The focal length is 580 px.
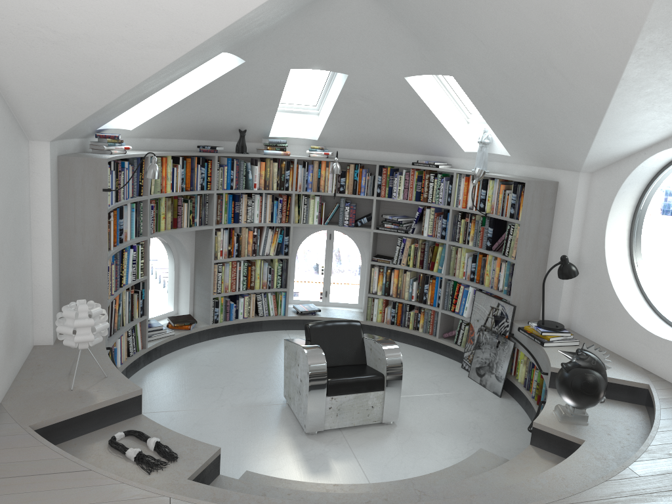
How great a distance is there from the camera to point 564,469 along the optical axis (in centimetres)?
343

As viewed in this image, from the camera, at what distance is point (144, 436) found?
11.2ft

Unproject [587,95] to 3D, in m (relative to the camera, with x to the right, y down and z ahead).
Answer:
(1.67, -0.93, 3.87)

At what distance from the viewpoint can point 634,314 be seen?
190 inches

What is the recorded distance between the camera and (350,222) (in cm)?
674

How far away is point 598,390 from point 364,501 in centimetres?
176

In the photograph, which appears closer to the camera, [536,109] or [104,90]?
[104,90]

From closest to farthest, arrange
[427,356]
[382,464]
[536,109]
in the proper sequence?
1. [382,464]
2. [536,109]
3. [427,356]

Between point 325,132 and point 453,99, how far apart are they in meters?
1.49

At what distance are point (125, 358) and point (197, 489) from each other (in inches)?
103

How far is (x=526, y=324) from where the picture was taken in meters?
5.55

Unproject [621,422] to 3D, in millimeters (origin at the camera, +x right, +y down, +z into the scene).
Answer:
(2000, 1318, 4071)

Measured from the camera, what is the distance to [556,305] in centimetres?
550

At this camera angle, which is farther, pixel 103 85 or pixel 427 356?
pixel 427 356

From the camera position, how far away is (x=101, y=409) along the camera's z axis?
3491mm

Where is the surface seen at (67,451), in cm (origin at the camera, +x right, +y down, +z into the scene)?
(-150, 121, 325)

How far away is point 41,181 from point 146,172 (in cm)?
75

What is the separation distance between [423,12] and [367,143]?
2526 millimetres

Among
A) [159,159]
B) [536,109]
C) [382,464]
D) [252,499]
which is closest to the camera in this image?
[252,499]

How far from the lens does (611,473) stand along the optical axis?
123 inches

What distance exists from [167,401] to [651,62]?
172 inches

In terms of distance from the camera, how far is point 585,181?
5.25 metres

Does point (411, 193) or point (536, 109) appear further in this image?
point (411, 193)
